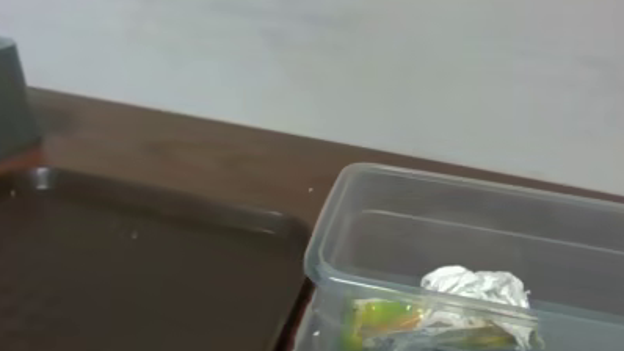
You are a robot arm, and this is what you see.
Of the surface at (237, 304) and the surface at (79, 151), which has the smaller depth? surface at (237, 304)
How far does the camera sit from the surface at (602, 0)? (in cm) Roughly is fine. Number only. 49
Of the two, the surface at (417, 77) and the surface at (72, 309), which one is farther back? surface at (417, 77)
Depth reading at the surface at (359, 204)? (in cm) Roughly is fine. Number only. 34
